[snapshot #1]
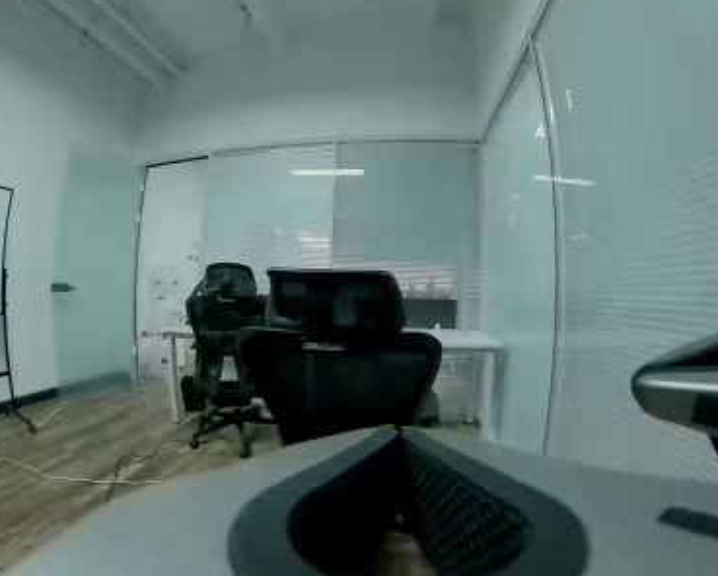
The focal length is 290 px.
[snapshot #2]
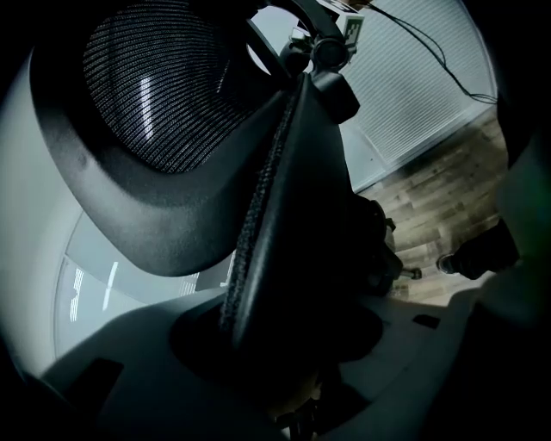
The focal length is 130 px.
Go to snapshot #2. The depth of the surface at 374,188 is 0.94 m.
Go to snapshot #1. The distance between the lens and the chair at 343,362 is 0.69 m.
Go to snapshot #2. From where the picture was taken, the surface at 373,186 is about 0.97 m away.
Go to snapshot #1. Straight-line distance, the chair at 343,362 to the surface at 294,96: 2.88 m.
